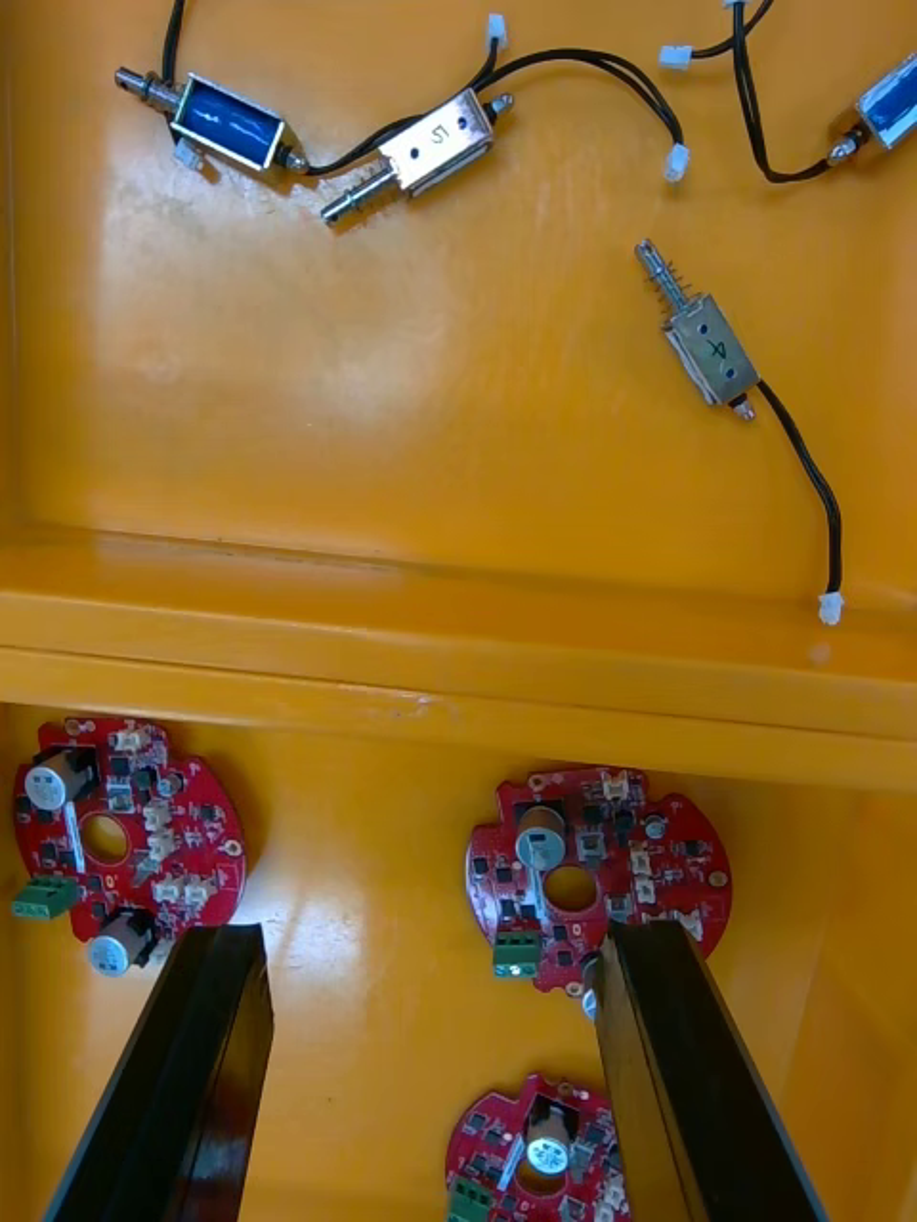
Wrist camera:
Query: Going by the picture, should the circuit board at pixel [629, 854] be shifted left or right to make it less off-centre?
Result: left
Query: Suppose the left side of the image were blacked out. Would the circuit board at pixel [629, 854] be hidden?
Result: no
